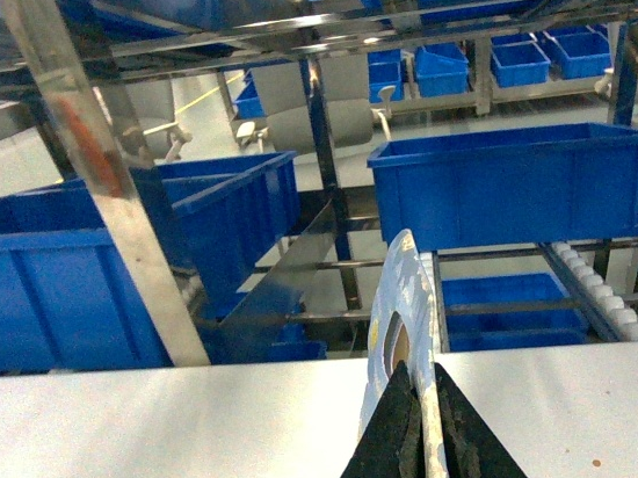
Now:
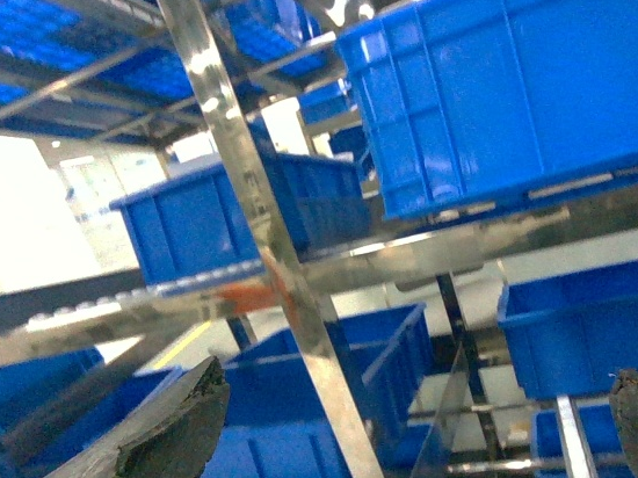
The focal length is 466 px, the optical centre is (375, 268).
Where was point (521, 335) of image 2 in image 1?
[391, 180]
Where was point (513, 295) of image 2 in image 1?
[392, 146]
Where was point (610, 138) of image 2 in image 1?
out of view
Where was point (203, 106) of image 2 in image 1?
out of view
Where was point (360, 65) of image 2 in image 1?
out of view
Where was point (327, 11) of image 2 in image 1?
out of view
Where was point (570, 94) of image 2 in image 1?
out of view
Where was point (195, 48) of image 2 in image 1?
out of view
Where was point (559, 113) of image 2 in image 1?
out of view
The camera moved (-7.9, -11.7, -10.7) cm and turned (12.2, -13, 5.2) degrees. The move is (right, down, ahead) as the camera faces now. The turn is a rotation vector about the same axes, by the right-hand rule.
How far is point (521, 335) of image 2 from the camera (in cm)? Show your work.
Match in image 1: (391, 180)
Lens distortion: small
With the camera's turn undone = (391, 180) rotated by (-12.2, 13, -5.2) degrees = (495, 273)
Parallax in y = 273 - 335 = -62 px
Pixels from centre = 273 - 268 = 5 px
Depth = (focal length · move down - pixels from centre · move ahead) / parallax = (466 · (-11.7) - 5 · (-10.7)) / (-62) = (-5452.2 - (-53.5)) / (-62) = -5398.7 / (-62) = 87.1 cm
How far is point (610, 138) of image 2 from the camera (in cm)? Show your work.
Match in image 1: out of view, so can't triangulate
Depth ≈ 34.2 cm
